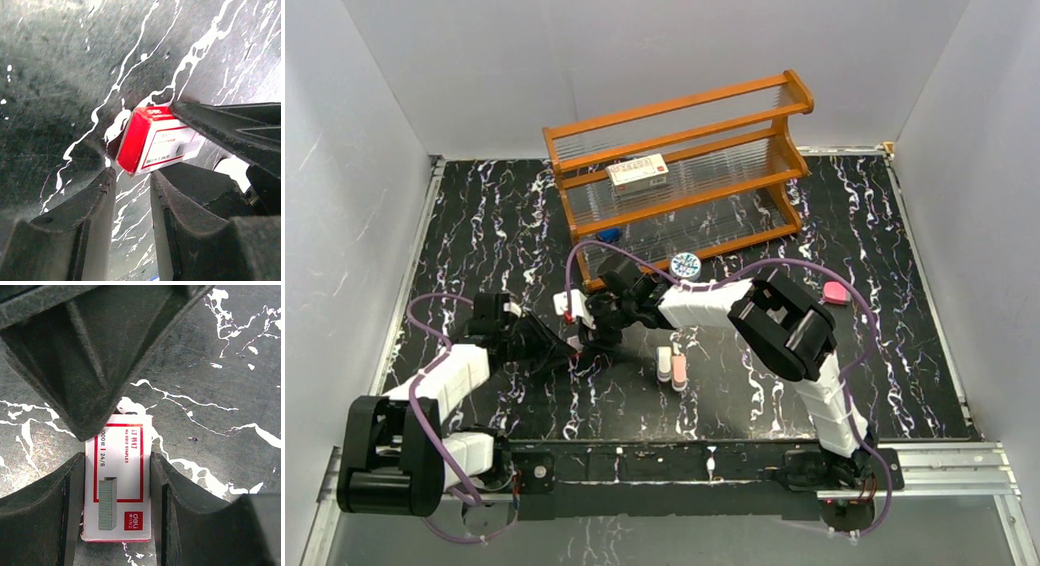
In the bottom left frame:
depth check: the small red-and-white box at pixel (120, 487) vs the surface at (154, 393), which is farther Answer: The surface at (154, 393), it's more distant.
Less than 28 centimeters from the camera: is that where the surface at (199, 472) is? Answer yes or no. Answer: Yes.
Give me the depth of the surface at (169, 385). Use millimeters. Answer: The surface at (169, 385) sits about 163 millimeters away.
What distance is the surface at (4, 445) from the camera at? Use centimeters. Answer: Roughly 14.8 centimeters.
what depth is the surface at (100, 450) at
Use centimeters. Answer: 13.8 centimeters.
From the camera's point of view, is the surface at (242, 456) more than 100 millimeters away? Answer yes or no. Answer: Yes.
